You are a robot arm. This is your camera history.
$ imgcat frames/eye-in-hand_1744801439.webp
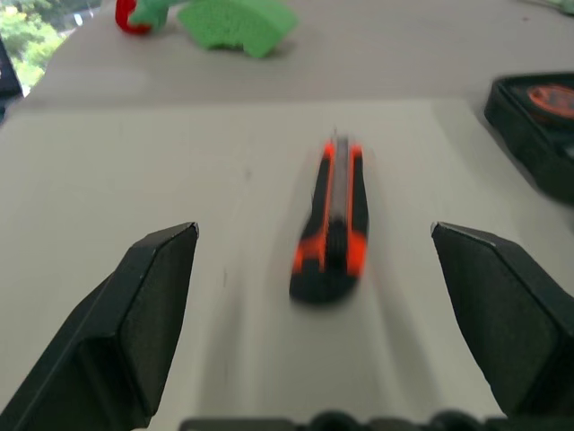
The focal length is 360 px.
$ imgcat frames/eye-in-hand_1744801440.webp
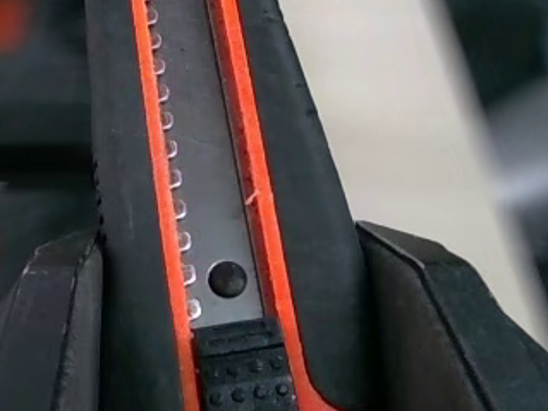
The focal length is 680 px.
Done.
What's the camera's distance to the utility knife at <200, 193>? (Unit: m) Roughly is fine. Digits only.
0.10
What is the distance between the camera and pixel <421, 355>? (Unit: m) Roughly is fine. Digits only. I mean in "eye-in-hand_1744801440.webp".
0.07
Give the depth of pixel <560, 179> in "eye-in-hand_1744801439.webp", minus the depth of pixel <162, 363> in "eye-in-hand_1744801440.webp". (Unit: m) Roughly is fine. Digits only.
0.13
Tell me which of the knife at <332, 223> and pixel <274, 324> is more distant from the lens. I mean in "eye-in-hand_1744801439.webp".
knife at <332, 223>
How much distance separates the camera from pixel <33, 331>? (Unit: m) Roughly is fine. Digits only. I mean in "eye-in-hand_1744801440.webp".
0.07
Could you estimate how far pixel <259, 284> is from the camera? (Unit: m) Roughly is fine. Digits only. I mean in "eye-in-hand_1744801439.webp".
0.17
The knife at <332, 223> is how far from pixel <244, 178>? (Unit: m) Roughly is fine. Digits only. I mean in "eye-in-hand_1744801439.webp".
0.07
